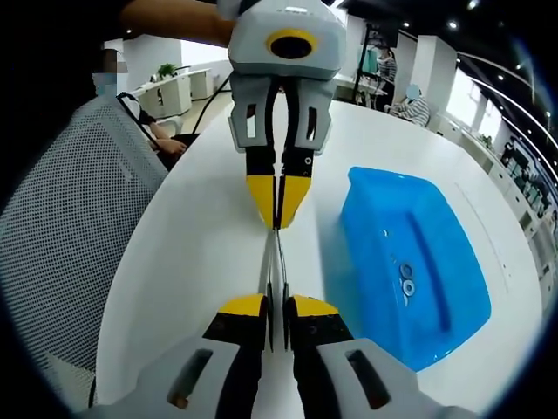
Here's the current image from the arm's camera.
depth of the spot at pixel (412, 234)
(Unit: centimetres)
About 17cm.
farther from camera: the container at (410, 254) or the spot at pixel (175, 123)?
The spot at pixel (175, 123).
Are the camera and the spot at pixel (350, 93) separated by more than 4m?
No.
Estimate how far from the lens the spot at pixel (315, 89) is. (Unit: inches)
About 5in.
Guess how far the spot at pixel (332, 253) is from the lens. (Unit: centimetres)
About 16cm.
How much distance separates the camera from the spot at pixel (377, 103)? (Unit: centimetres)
About 180cm.
